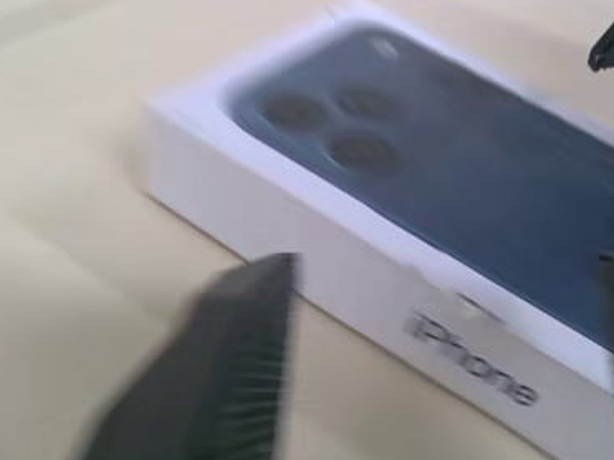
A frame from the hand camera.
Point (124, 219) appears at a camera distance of 7 in.
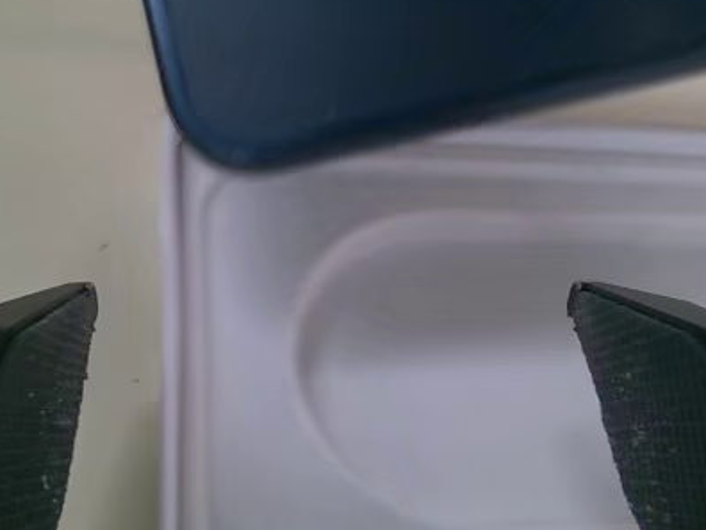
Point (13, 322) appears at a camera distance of 3 in.
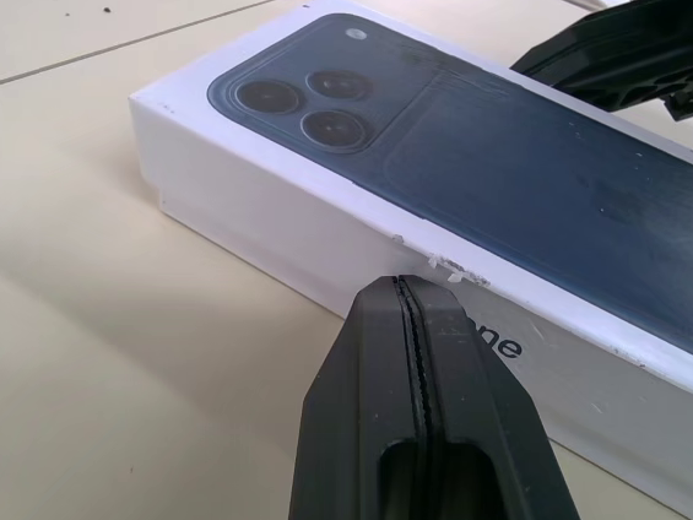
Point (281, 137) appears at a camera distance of 4 in.
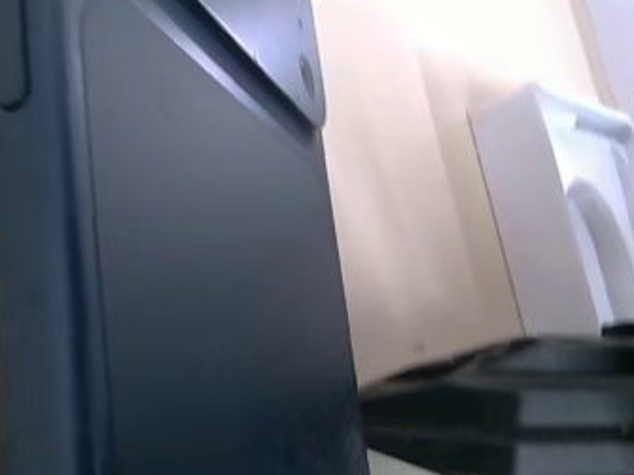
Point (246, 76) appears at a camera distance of 4 in.
